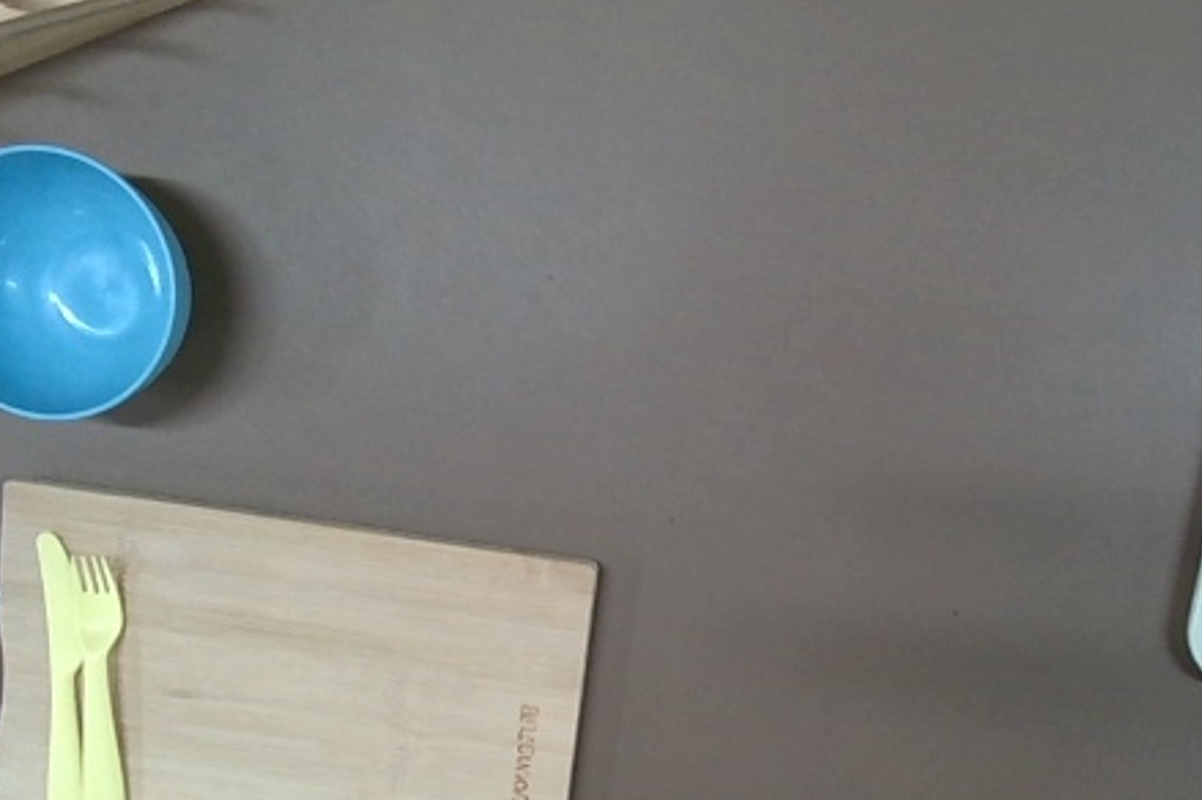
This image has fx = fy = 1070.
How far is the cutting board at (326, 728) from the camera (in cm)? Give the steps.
Real size ≈ 32.4 cm
Edges: (4, 683), (570, 763)
Size in pixels = √((570 − 4)² + (763 − 683)²) = 572 px
Depth = focal length × real size ÷ size in pixels = 1070 × 32.4 ÷ 572 = 60.6 cm
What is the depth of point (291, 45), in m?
0.560
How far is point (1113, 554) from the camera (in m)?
0.592
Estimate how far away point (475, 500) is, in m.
0.590
